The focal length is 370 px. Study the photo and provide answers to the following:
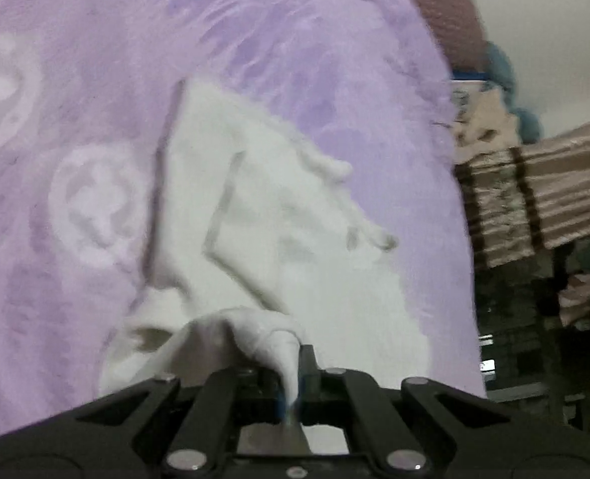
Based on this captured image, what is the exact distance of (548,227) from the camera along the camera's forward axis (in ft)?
5.365

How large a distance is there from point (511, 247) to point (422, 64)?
3.260ft

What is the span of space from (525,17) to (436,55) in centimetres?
89.3

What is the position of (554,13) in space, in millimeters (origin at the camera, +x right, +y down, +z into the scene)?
(1517, -1380, 1517)

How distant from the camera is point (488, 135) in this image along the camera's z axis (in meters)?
1.841

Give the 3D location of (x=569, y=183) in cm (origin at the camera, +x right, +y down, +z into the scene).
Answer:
(147.5, -32.9, 161.3)

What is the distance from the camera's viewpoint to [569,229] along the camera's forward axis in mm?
1585

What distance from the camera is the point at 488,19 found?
1.685m

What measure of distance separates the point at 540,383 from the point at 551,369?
181 millimetres

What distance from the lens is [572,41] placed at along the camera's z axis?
5.293 ft

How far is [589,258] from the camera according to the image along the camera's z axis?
2.037 m

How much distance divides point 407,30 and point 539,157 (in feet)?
3.460

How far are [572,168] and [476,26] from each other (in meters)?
0.943

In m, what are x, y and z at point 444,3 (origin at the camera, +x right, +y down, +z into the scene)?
(0.726, -1.184, 1.480)

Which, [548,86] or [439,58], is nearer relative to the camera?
[439,58]

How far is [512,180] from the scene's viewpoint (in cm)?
177.4

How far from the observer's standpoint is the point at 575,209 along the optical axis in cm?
157.2

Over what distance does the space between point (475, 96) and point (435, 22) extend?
1.598 feet

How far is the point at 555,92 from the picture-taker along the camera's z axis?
1.971 m
